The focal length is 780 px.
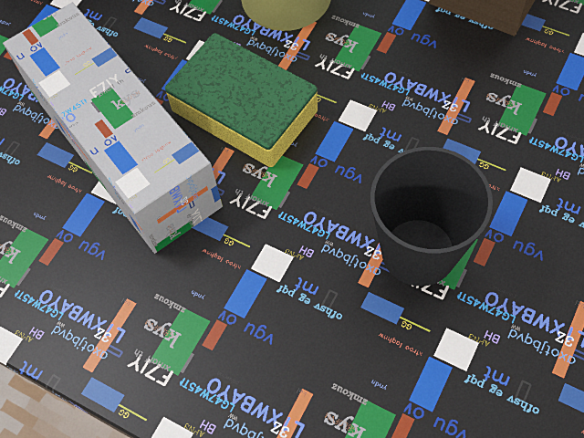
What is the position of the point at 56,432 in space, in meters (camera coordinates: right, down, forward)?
(-0.445, 0.403, 1.467)

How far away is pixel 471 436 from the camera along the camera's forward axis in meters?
0.567

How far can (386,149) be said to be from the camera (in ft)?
2.228

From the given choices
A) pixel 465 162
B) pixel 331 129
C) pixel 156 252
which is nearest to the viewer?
pixel 465 162

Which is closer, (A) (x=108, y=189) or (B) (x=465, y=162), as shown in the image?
(B) (x=465, y=162)

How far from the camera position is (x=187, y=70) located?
2.244ft

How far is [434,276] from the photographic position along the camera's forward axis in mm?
597

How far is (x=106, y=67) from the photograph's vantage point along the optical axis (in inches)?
25.27

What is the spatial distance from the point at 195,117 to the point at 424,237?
0.224 m

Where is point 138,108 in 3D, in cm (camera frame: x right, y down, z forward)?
(-12.3, -8.8, 62.2)

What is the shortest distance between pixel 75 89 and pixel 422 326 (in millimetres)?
336

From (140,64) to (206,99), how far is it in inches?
4.12

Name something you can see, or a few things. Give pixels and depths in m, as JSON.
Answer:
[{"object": "sponge", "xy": [243, 99], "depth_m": 0.667}, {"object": "cup", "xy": [428, 212], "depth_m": 0.631}, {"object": "box", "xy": [116, 126], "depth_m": 0.615}]

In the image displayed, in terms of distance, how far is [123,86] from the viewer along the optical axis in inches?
24.89

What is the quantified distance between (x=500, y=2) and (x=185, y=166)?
12.79 inches

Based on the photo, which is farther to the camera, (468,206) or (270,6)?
(270,6)

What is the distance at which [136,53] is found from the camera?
0.740 meters

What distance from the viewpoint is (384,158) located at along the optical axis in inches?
26.58
